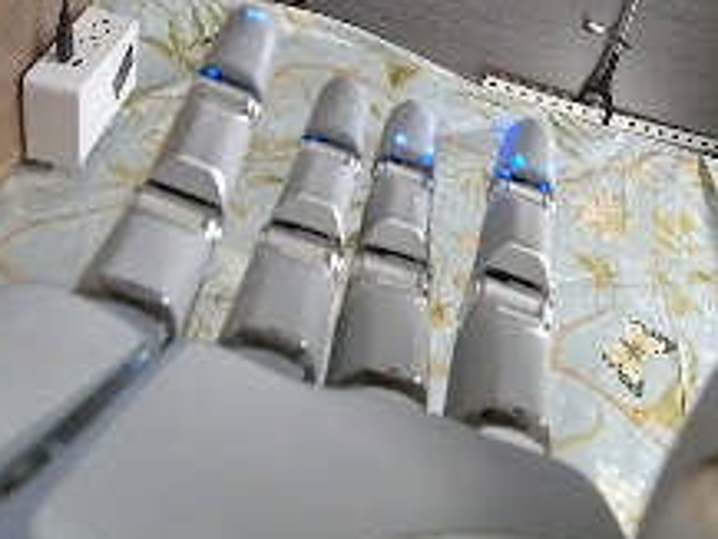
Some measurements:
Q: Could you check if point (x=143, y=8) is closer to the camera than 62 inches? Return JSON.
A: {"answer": true}
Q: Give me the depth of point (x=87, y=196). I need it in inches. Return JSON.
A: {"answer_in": 25.0}
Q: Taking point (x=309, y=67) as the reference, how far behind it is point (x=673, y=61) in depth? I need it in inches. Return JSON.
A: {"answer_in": 41.7}
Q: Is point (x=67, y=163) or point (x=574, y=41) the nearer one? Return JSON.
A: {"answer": "point (x=67, y=163)"}
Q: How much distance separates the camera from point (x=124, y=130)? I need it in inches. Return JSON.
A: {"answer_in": 27.9}
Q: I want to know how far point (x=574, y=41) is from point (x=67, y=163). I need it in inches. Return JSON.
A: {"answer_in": 62.2}
